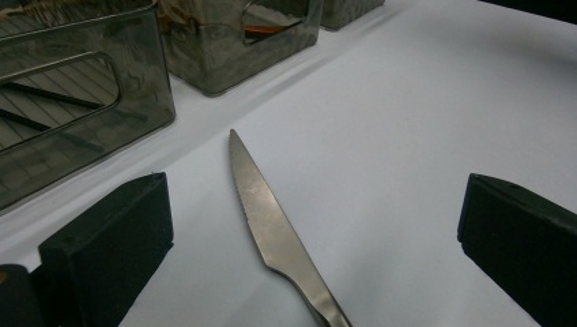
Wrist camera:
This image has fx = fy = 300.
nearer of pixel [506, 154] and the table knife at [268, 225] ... The table knife at [268, 225].
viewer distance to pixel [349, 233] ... 161 mm.
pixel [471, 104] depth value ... 259 mm.
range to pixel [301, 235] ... 158 mm.
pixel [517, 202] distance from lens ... 69 mm.
